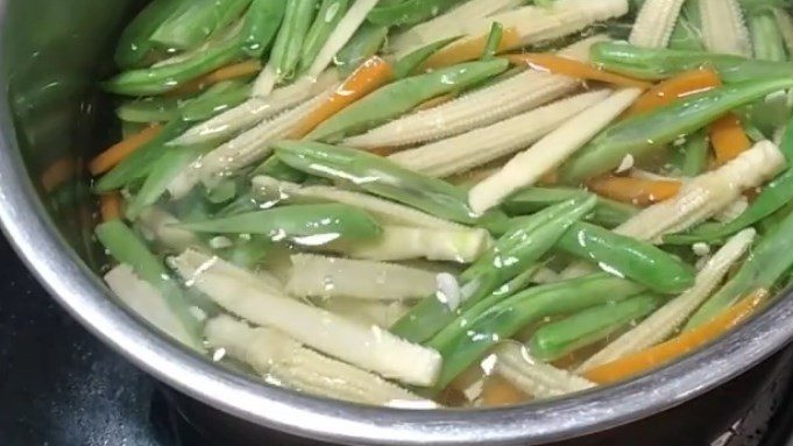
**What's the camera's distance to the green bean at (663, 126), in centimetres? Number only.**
47

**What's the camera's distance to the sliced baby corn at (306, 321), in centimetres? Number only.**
44

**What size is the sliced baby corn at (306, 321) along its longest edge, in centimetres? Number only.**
7

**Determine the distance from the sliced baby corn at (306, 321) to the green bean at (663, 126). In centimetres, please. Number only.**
11

